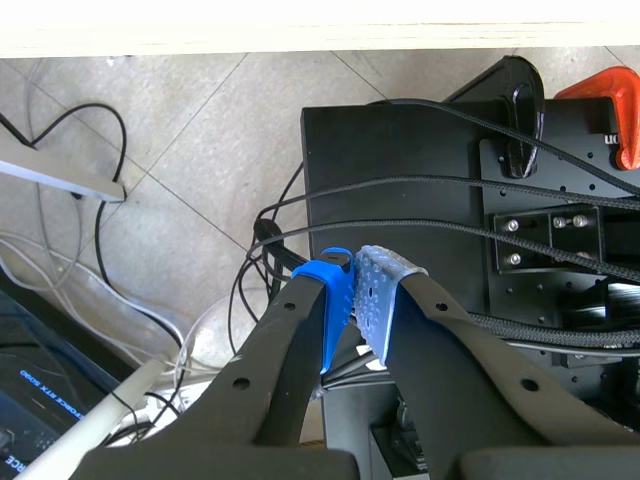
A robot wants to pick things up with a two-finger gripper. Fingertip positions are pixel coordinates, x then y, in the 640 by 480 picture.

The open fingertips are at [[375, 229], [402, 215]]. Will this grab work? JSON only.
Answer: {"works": false, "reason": "too_narrow"}

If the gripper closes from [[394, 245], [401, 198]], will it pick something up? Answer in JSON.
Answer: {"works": true}

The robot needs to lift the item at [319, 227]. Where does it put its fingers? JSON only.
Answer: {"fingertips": [[388, 237], [389, 206]]}

